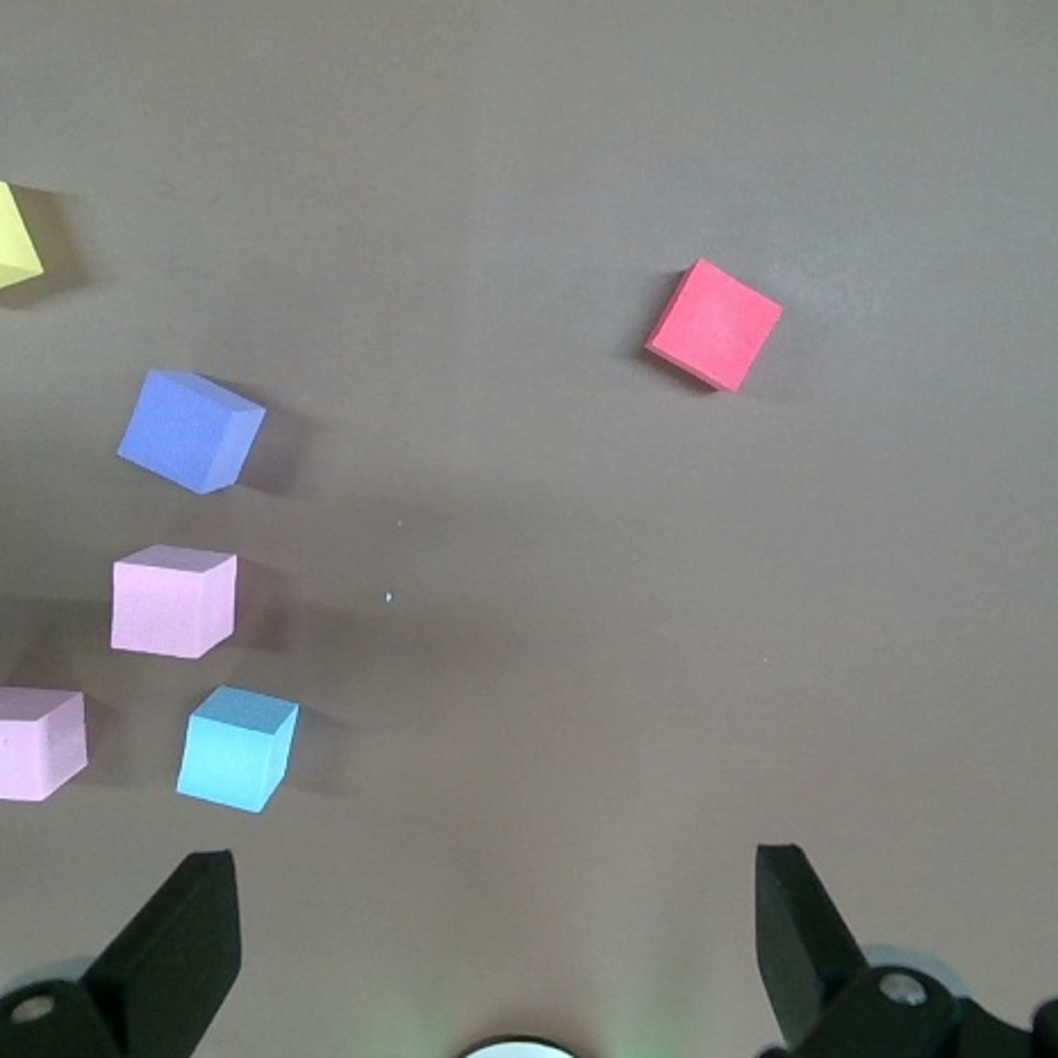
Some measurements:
Cutting the photo along a vertical line between the light blue block at pixel (240, 731) and the pink matte foam cube at pixel (715, 324), which half, left or right, would the light blue block at pixel (240, 731) end up in?
[A] right [B] left
=> B
If a sheet were pulled sideways across the picture so it covered the light blue block at pixel (240, 731) before the pink block at pixel (17, 745), which side would it come from, right or left?
[A] left [B] right
=> B
Which side should I shove the pink block at pixel (17, 745) from, right or left, so it slides out of the frame across the more distant side edge?
[A] left [B] right
=> A
A person stands in front of the camera, facing it. Which of their hands, left or right, is farther from the pink matte foam cube at pixel (715, 324)?
[A] right [B] left
=> A
